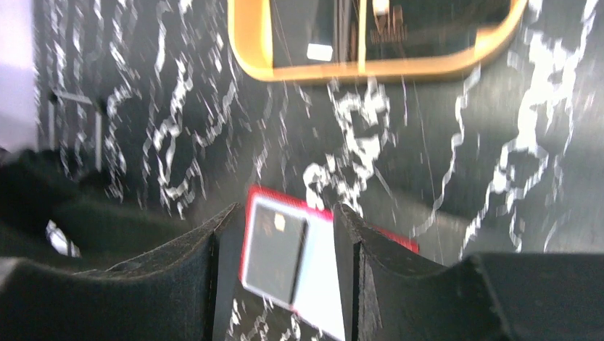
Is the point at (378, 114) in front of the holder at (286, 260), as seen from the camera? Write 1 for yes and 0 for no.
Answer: 1
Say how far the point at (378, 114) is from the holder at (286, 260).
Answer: 14.8 centimeters
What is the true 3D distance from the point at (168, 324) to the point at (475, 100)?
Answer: 20.6 centimeters
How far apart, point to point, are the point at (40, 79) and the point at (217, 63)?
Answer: 42.2 centimeters
